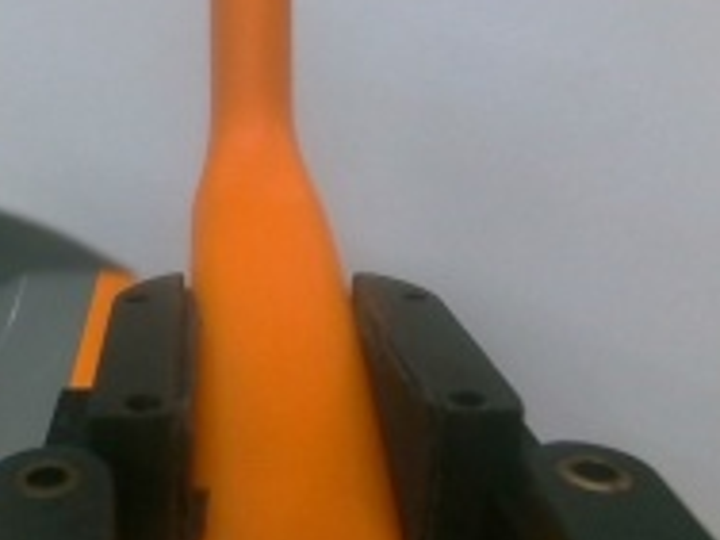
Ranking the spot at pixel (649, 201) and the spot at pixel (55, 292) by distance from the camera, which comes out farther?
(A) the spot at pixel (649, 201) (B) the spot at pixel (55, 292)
(A)

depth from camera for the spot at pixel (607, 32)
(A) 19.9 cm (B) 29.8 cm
(B)

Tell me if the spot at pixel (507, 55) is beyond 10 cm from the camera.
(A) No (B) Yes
(B)

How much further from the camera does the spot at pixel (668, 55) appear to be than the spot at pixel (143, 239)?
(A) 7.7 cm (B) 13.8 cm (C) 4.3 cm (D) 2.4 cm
(A)

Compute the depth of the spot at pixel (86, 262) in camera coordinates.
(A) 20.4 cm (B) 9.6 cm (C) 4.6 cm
(A)

